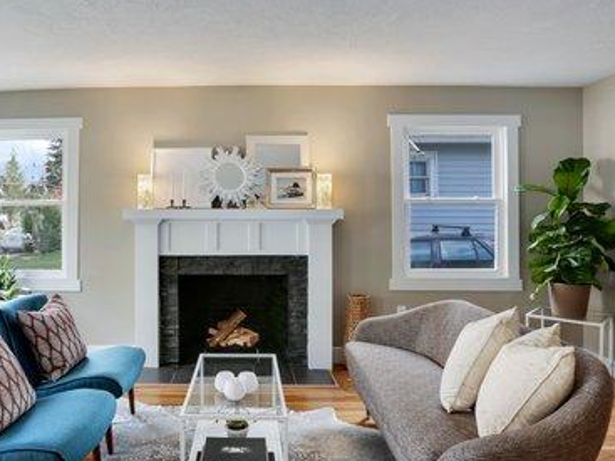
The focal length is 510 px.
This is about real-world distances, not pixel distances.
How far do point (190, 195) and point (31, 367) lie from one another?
2.17m

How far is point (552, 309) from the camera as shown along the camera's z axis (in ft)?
14.4

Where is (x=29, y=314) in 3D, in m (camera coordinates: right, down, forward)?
(-1.51, 0.45, 2.57)

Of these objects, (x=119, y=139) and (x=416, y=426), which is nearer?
(x=416, y=426)

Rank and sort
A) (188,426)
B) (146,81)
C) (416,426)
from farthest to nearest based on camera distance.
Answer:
(146,81), (188,426), (416,426)

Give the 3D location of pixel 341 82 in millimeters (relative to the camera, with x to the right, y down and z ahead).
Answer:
(257, -1231, 4493)

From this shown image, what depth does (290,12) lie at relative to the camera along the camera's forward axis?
298 centimetres

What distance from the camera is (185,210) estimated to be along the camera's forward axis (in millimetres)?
4191

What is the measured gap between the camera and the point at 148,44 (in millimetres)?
3344

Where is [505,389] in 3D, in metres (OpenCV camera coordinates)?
(0.70, 0.58, 1.95)

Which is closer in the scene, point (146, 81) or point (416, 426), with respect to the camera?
point (416, 426)

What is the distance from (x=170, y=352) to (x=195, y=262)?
0.82m

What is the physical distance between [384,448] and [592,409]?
1331 mm

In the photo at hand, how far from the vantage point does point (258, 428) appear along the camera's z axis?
8.27ft

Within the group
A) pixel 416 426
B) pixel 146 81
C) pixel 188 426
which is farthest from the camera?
pixel 146 81

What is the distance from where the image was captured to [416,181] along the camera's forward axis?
478 cm

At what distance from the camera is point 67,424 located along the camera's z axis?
6.16 feet

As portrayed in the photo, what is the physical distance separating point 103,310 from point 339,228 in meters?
2.22

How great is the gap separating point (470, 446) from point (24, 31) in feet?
10.6

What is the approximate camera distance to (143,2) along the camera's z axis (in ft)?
8.99

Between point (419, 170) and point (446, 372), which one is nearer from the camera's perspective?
point (446, 372)

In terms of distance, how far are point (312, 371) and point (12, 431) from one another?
9.04ft

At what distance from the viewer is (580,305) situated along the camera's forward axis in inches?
166
